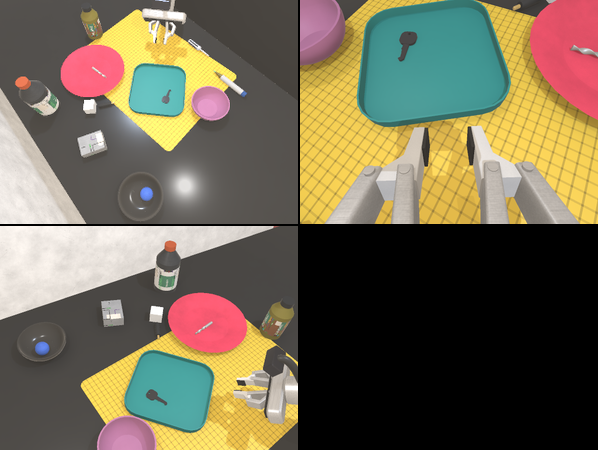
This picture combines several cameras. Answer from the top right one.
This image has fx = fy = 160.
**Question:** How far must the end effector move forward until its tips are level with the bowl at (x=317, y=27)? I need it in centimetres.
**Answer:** 19.9 centimetres

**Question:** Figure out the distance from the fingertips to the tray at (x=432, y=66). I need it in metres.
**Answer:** 0.130 metres

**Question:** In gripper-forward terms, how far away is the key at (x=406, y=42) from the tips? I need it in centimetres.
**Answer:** 16.2 centimetres

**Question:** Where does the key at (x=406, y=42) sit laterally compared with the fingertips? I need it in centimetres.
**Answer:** left by 5.3 centimetres

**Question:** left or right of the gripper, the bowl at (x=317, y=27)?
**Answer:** left

